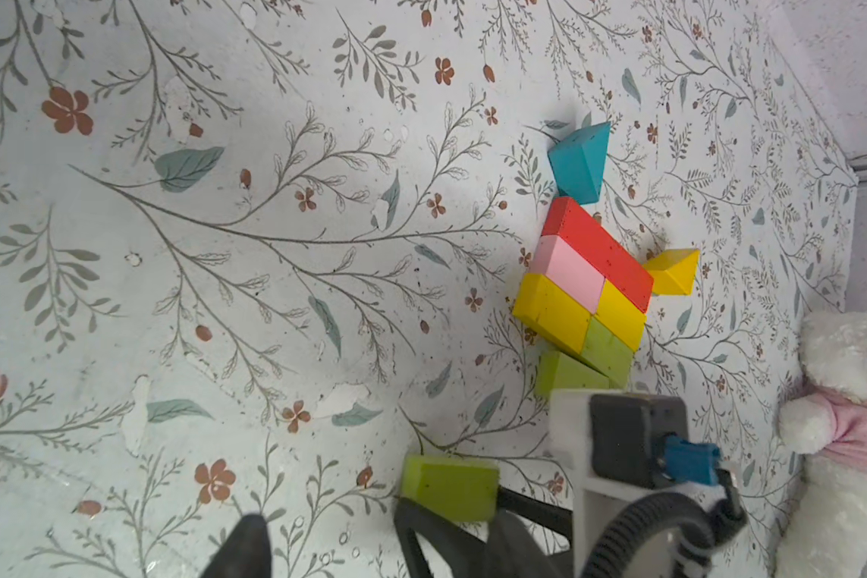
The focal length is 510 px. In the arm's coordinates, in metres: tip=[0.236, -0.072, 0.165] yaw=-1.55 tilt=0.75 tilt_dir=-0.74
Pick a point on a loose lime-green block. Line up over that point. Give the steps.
Loose lime-green block: at (449, 488)
Going straight down, the gripper lands at: (193, 388)
Gap right in the picture ≈ 0.135 m
Gap up in the picture ≈ -0.065 m
Picture right, in the arm's axes = (cos(yaw), sin(yaw)) = (cos(-1.55), sin(-1.55)) = (0.021, -1.000)
Picture up, in the arm's axes = (-sin(yaw), cos(yaw)) = (1.000, 0.021)
Move = gap right × picture right + gap up × picture up = 0.135 × (0.021, -1.000) + (-0.065) × (1.000, 0.021) = (-0.062, -0.136) m
Target = tip + move = (0.236, -0.072) + (-0.062, -0.136) = (0.174, -0.208) m
Length of the move = √((-0.062)² + (-0.136)²) = 0.149 m
Lined up to begin with (within 0.02 m)? 0.149 ≥ 0.02, so no
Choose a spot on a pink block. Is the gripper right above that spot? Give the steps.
Pink block: at (584, 296)
Going straight down, the gripper lands at: (193, 388)
Gap right in the picture ≈ 0.264 m
Gap up in the picture ≈ 0.034 m
Picture right, in the arm's axes = (cos(yaw), sin(yaw)) = (cos(-1.55), sin(-1.55)) = (0.021, -1.000)
Picture up, in the arm's axes = (-sin(yaw), cos(yaw)) = (1.000, 0.021)
Move = gap right × picture right + gap up × picture up = 0.264 × (0.021, -1.000) + 0.034 × (1.000, 0.021) = (0.040, -0.263) m
Target = tip + move = (0.236, -0.072) + (0.040, -0.263) = (0.276, -0.335) m
Length of the move = √(0.040² + (-0.263)²) = 0.266 m
Lined up (within 0.02 m)? 0.266 ≥ 0.02, so no
